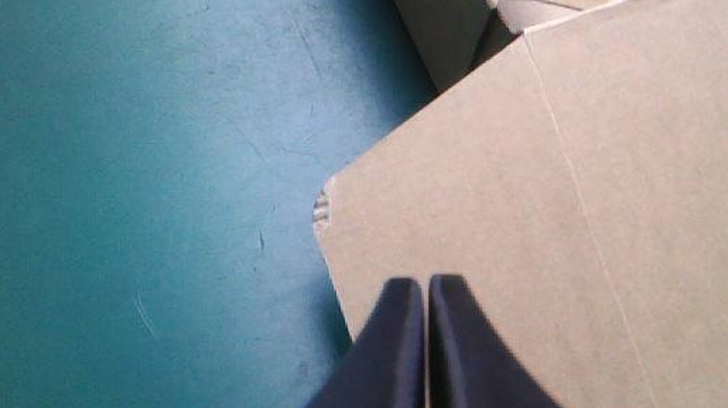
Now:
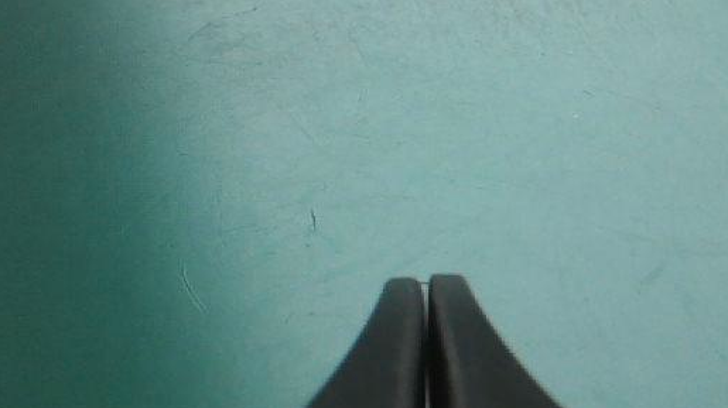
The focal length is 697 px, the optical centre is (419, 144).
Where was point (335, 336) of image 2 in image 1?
[279, 360]
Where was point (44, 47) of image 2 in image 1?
out of view
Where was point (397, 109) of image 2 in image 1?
[348, 125]
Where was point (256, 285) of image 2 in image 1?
[206, 310]
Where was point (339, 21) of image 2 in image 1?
[294, 24]
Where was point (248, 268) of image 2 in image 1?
[199, 293]
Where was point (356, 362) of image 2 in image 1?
on the gripper
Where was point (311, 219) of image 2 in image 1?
[260, 243]
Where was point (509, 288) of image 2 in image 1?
hidden
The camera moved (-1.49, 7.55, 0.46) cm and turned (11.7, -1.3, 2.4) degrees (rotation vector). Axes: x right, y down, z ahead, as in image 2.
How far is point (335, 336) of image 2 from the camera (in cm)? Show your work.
Match in image 1: (279, 360)
Lens distortion: small
Without the rotation = (279, 360) rotated by (-11.7, 1.3, -2.4) degrees = (296, 534)
Parallax in y = 534 − 336 = 198 px
Pixels from centre = 534 − 144 = 390 px
Depth = (focal length × move down − pixels from centre × move ahead) / parallax = (697 × 7.55 − 390 × 0.46) / 198 = (5262.35 − 179.4) / 198 = 5082.95 / 198 = 25.7 cm
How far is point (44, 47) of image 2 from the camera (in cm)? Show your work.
Match in image 1: out of view, so can't triangulate
Depth by eye ≈ 31.8 cm
